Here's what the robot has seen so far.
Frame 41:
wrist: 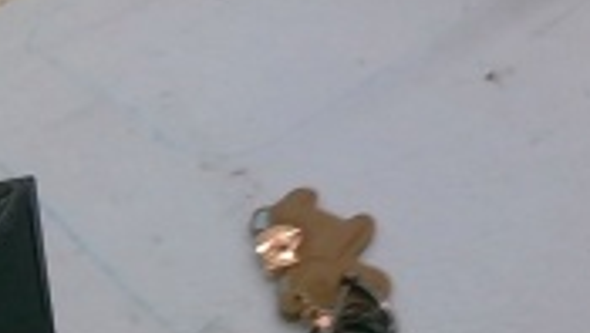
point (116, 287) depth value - 9 inches.
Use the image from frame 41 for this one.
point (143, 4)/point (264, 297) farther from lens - Point (143, 4).
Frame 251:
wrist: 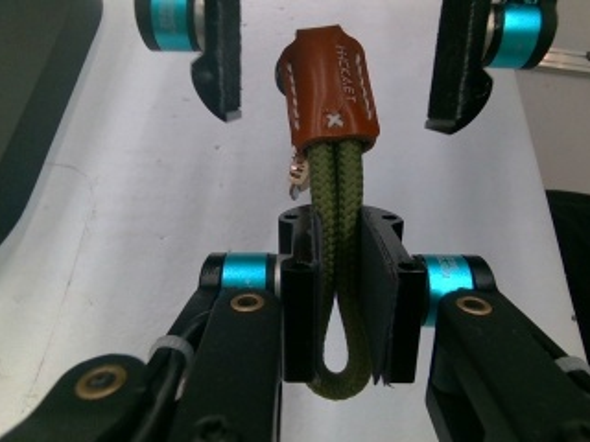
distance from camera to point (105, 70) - 11 inches.
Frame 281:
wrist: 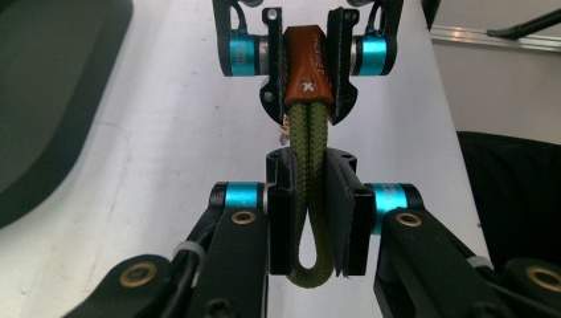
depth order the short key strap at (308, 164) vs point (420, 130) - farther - Point (420, 130).
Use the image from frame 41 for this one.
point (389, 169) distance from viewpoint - 11 inches.
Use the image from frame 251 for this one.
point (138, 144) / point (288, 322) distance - 8 inches.
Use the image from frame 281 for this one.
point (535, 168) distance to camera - 14 inches.
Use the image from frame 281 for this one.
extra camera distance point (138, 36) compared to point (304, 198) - 7 inches.
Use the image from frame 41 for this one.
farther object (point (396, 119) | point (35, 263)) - Point (396, 119).
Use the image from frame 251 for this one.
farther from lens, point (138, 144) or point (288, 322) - Point (138, 144).
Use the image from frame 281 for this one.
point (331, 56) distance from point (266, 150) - 5 inches.
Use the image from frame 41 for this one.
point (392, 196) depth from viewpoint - 10 inches.
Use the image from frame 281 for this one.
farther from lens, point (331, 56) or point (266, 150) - Point (266, 150).
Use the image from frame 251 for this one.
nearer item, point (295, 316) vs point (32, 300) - Point (295, 316).
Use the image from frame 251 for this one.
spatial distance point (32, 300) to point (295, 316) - 7 inches.
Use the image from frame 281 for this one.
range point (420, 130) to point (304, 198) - 7 inches.
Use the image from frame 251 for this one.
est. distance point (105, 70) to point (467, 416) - 11 inches.
